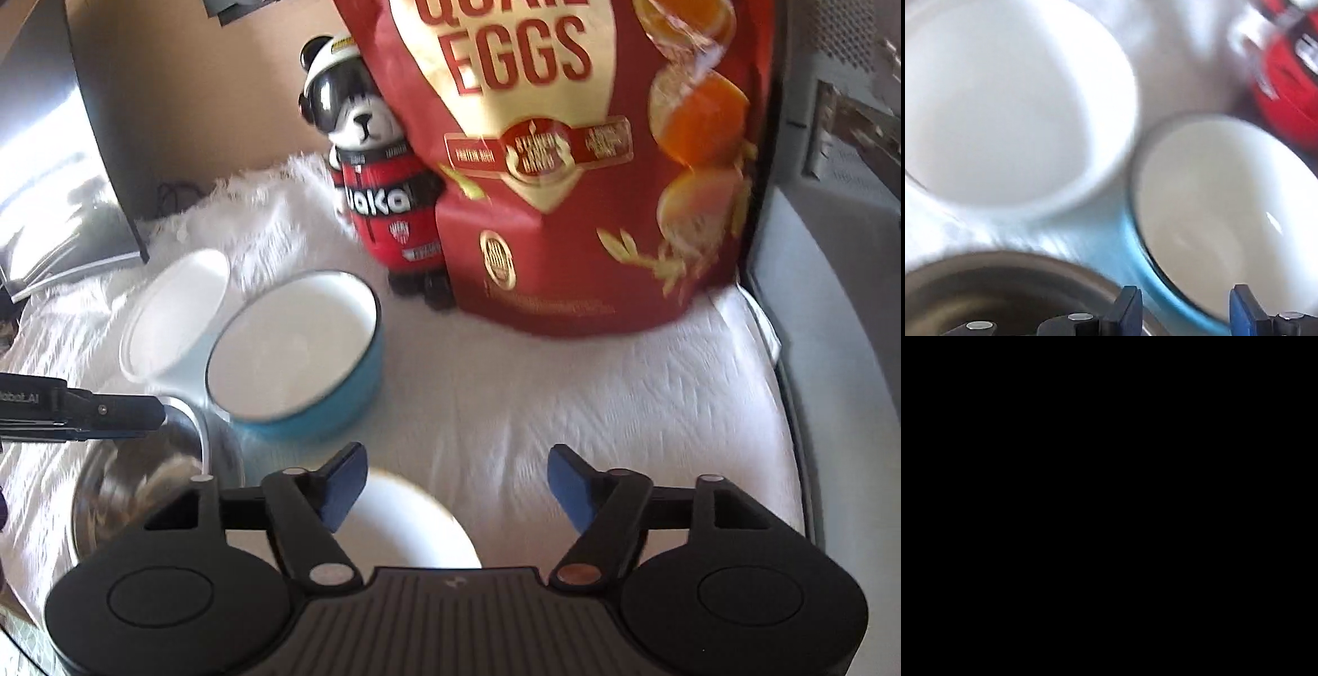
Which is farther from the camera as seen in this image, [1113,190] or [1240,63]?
[1240,63]

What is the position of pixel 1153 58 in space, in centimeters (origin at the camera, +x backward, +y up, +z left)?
(-35.1, 8.5, -3.2)

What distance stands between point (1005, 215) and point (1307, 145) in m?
0.229

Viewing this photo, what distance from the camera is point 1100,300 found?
21.1 centimetres

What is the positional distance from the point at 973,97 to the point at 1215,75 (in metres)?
0.209

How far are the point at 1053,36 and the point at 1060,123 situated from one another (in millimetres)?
56

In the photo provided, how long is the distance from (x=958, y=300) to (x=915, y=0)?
0.716ft

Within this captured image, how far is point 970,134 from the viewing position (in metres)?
0.278

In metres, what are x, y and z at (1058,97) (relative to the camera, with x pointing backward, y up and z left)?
(-0.291, 0.045, 0.034)

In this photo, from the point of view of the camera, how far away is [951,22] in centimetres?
25.3

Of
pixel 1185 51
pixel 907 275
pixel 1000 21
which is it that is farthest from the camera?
pixel 1185 51

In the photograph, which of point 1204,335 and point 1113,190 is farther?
point 1113,190

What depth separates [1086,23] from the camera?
0.267 meters

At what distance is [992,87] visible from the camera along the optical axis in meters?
0.281

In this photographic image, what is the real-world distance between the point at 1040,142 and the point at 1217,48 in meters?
0.178

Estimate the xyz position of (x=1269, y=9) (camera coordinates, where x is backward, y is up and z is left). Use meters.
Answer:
(-0.304, 0.115, -0.110)

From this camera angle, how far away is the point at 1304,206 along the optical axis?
281 mm

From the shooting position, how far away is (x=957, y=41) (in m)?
0.259

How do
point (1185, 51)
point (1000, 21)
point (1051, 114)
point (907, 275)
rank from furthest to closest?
point (1185, 51), point (1051, 114), point (1000, 21), point (907, 275)

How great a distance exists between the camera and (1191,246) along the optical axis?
30.0cm

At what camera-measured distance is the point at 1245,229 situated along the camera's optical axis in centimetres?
30.0

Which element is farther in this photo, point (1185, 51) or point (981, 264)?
point (1185, 51)

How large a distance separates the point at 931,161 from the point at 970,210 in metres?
0.049
